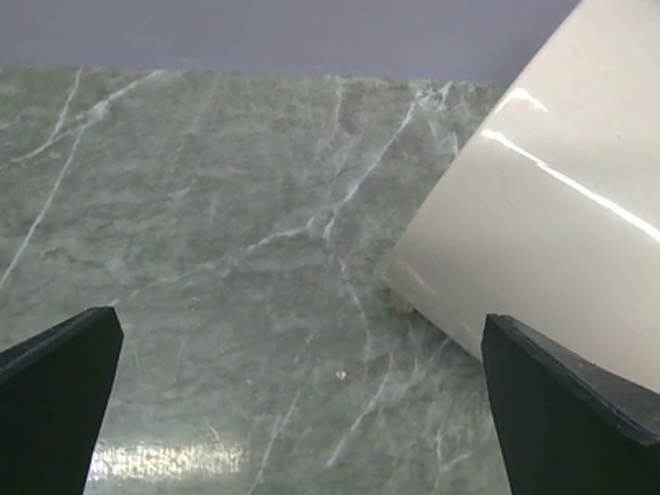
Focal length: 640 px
What's the distance to the surface at column 159, row 226 from the camera position in inches? Digits only.
19.9

What distance is the surface at column 373, row 144 from the camera at in inches? Digits only.
22.3

If I'm looking through this camera, how far away is the surface at column 562, row 154 in inches? Digits only.
11.9

Next, the distance between the surface at column 147, row 288 and the surface at column 637, row 107. Use inches. Digits only.
13.9

depth of the surface at column 637, row 107
Use inches. Digits only.
11.9

